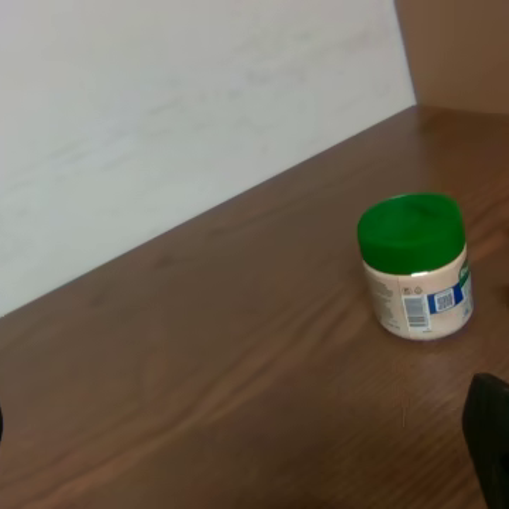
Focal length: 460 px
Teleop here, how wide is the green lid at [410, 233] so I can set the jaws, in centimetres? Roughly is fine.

It's about 6 cm across.

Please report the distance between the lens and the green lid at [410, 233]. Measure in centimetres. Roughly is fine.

The green lid at [410, 233] sits about 29 cm away.

